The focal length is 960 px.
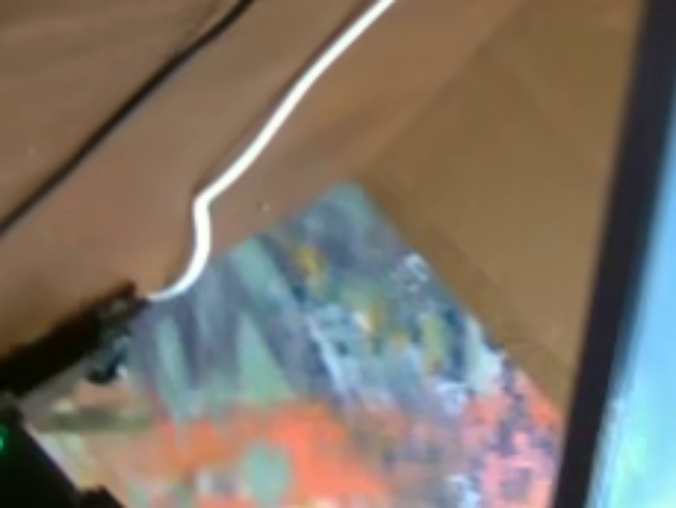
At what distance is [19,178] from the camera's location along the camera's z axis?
0.371 m

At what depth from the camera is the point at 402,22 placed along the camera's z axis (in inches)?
23.60

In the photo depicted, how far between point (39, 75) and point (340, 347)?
0.851 meters

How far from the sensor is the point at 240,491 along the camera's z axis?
1.294 m

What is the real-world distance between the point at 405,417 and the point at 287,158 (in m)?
0.535

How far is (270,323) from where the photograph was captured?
3.859ft

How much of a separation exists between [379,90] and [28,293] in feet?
1.028

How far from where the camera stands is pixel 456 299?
1033 millimetres

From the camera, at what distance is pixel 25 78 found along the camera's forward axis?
309 millimetres

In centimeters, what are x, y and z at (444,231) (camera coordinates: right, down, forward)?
(11.3, -2.4, 100.3)

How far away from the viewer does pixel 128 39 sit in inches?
13.24

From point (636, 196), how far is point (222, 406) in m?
1.170

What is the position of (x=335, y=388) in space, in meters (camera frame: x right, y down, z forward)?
(0.000, 0.160, 1.167)

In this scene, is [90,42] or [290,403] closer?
[90,42]

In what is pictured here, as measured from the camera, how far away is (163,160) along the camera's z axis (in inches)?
18.96

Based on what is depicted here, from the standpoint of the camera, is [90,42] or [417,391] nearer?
[90,42]

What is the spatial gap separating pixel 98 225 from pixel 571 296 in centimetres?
58.7

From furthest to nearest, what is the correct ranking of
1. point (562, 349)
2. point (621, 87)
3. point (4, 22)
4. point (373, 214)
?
point (373, 214)
point (562, 349)
point (621, 87)
point (4, 22)

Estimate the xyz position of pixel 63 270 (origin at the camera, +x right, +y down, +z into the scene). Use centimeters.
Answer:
(-13.8, 0.8, 51.3)

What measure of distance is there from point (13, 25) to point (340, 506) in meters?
1.028

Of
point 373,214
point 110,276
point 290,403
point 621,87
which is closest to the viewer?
point 110,276

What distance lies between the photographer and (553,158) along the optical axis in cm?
91.4

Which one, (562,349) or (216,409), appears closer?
(562,349)
